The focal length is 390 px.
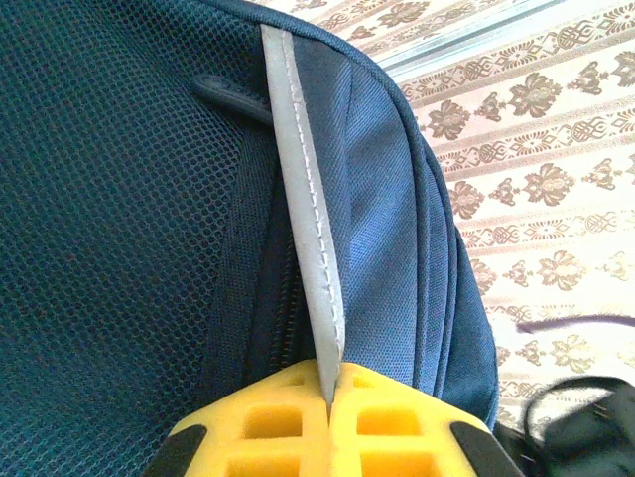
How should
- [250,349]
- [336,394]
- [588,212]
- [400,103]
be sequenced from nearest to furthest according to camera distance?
[336,394] → [250,349] → [400,103] → [588,212]

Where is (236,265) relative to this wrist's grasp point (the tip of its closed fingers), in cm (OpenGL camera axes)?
(-2.4, 2.7, -0.7)

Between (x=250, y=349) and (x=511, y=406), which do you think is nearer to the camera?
(x=250, y=349)

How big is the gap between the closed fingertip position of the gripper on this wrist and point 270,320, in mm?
20

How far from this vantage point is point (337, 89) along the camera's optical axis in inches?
4.33

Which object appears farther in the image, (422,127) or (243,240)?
(422,127)

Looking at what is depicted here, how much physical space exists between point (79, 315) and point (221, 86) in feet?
0.226

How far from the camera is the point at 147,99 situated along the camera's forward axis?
10.2cm

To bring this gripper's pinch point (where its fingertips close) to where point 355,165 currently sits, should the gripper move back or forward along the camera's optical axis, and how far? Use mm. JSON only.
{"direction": "forward", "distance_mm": 23}

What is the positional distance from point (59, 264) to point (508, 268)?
69.6 cm

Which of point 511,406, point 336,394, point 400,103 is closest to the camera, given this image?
point 336,394

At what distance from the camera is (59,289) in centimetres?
8.4

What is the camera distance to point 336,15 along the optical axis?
49.2 centimetres

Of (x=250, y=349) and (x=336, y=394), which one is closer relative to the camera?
(x=336, y=394)

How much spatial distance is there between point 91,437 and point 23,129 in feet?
0.234

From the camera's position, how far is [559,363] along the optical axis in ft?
2.116

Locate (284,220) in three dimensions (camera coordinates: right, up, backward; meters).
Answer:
(-0.010, 0.005, -0.104)

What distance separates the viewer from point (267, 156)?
0.108 metres

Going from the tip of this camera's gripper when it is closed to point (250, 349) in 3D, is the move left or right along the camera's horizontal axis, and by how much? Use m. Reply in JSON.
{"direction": "left", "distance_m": 0.019}

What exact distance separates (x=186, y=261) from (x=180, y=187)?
0.77 inches

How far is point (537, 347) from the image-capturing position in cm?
65.9

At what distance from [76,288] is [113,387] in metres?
0.023

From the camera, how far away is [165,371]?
0.090 meters

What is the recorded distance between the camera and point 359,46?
608 mm

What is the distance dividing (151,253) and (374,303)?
0.062m

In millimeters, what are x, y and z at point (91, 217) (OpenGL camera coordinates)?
(-53, 5, -89)

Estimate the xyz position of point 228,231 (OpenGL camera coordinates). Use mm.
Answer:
(-24, 2, -102)
